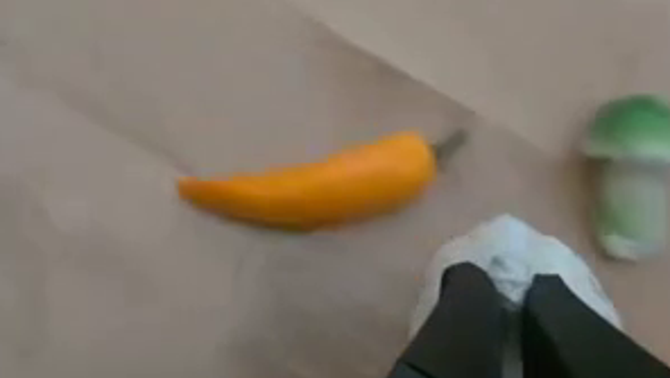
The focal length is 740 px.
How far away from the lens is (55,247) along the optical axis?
0.163m

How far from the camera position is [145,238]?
6.47 inches

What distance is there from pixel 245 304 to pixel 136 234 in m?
0.027

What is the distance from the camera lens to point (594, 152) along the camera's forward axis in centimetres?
15.2

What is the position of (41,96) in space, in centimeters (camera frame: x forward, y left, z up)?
(17.0, 6.2, 2.0)

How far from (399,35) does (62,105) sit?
7.7 cm

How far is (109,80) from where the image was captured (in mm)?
172

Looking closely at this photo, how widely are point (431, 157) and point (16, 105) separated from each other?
0.089 metres

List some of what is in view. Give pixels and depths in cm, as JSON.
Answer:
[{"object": "orange pepper", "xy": [311, 186], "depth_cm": 15.6}, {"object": "green-capped mushroom", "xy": [637, 173], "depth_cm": 15.4}]

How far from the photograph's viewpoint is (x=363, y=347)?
16.1cm

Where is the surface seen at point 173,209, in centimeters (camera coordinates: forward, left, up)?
(16.6, 3.4, -0.4)

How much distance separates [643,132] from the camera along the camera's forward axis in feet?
0.489

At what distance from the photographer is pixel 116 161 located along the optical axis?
168mm

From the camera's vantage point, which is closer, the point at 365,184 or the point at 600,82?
the point at 365,184

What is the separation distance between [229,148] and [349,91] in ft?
0.099

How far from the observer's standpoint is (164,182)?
6.58 inches
